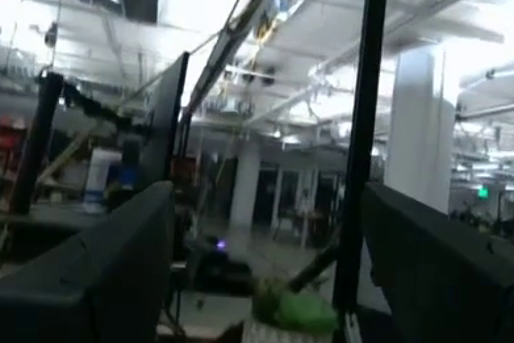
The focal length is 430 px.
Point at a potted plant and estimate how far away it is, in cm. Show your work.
Position in the image: (293, 323)
Endpoints: (251, 318), (337, 318)
Apparent size = 337 - 251 = 86 px
Actual size ~ 12.9 cm
Depth = focal length * actual size / apparent size = 430 * 12.9 / 86 = 64.5 cm
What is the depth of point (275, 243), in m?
4.578
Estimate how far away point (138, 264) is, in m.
0.075
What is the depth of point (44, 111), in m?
1.180
